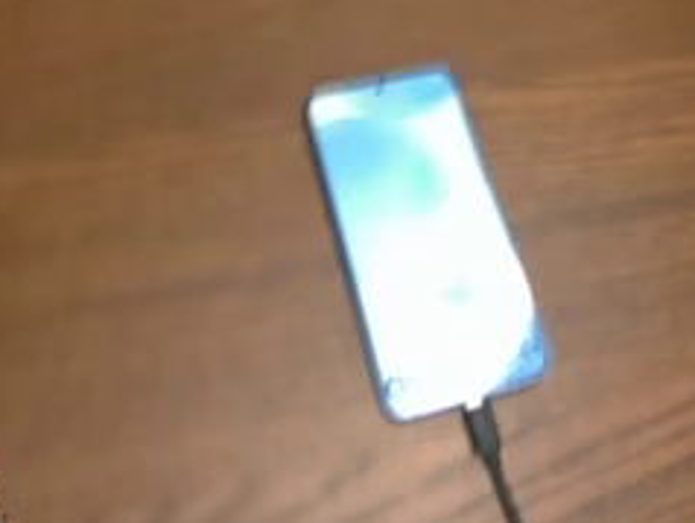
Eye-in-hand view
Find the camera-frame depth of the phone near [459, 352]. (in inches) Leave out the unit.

16.4

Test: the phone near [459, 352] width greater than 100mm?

no

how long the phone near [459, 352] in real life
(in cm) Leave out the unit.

15.9

